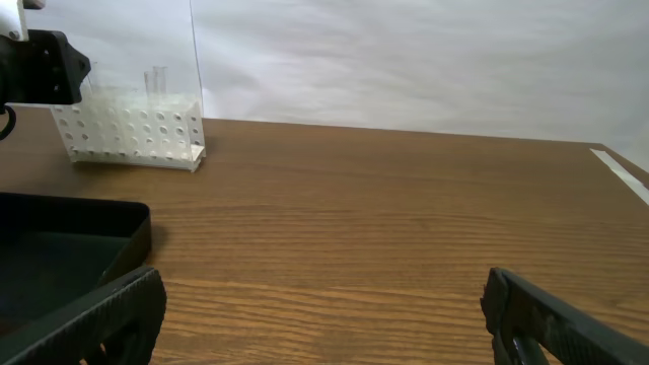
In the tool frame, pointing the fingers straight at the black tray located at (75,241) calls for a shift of 0.255 meters left and 0.135 meters down.
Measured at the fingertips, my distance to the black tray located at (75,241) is 0.346 meters.
